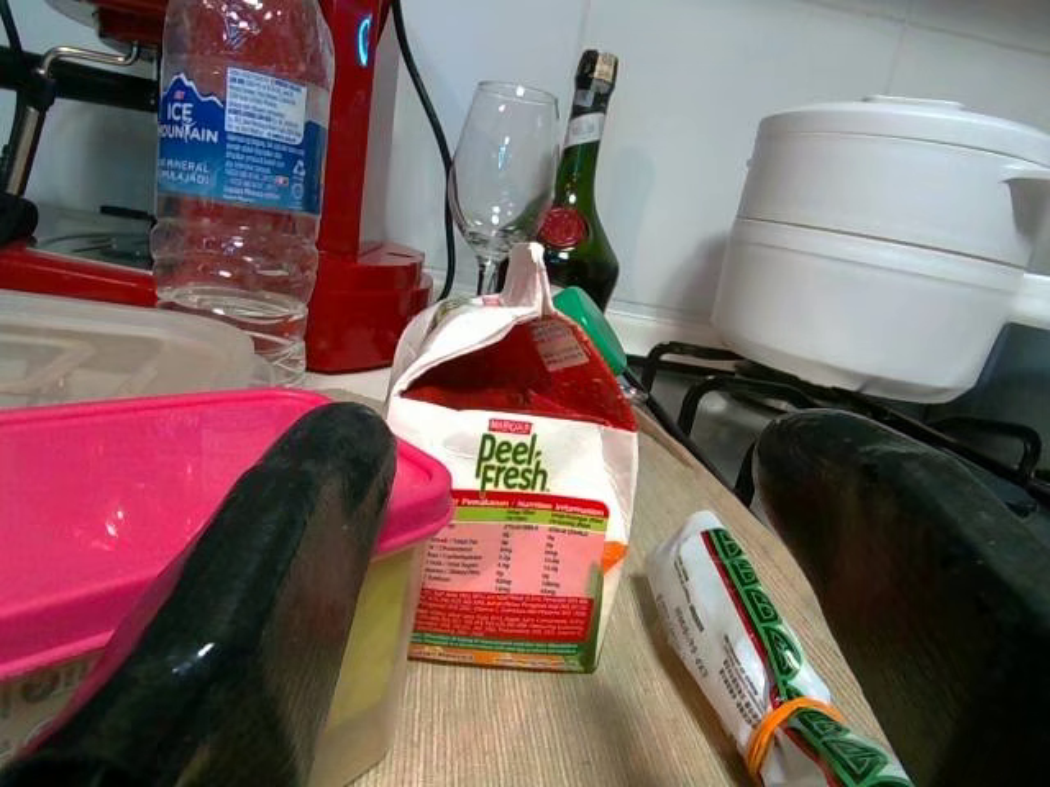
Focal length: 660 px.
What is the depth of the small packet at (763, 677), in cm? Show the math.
Real span ≈ 2.4 cm
Opposite edges: (717, 712), (802, 650)
Span in the image = √((802 − 717)² + (712 − 650)²) = 105 px
Depth = focal length × real span / span in the image = 660 × 2.4 / 105 = 15.1 cm
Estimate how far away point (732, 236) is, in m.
0.470
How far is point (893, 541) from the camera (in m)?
0.070
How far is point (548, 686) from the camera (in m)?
0.166
